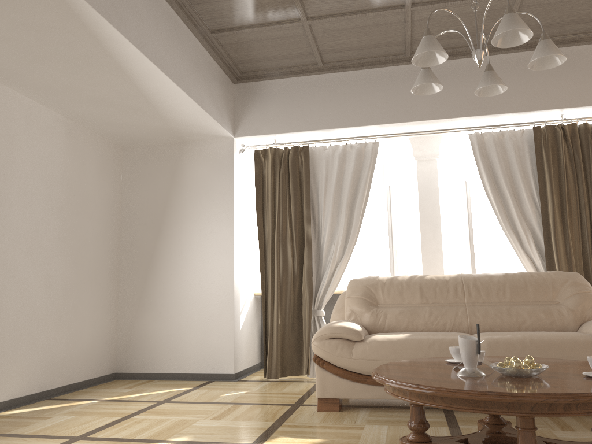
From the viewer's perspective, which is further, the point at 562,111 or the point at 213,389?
the point at 562,111

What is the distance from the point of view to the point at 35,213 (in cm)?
397

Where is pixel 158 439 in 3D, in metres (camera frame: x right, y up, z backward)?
(-0.73, -1.16, -2.72)

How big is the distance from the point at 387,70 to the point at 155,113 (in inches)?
84.6

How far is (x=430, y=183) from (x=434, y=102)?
32.8 inches

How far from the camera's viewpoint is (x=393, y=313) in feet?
12.5

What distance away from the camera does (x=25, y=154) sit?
3.90m

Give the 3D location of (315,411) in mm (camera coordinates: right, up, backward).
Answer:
(125, -1229, -3317)

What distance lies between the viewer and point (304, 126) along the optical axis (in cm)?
488

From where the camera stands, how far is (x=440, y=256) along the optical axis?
496 centimetres

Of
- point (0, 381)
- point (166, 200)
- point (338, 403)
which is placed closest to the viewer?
point (338, 403)

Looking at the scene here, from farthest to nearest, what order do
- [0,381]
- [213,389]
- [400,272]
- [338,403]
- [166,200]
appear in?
[400,272]
[166,200]
[213,389]
[0,381]
[338,403]

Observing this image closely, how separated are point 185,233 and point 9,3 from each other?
2.64 m

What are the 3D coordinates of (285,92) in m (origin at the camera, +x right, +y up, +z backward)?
(-0.10, 1.25, -4.97)

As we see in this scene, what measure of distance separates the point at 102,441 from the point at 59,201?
2.25 m

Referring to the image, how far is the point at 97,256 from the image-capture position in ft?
15.6

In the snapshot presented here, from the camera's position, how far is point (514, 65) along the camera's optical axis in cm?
455

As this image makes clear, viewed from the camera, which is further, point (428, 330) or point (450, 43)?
point (450, 43)

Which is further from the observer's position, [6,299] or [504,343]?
[6,299]

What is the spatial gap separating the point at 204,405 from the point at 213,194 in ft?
6.86

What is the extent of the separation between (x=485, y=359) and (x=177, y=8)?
3148 mm

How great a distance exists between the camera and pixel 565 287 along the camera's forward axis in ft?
12.1

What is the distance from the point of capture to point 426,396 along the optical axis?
1966 millimetres
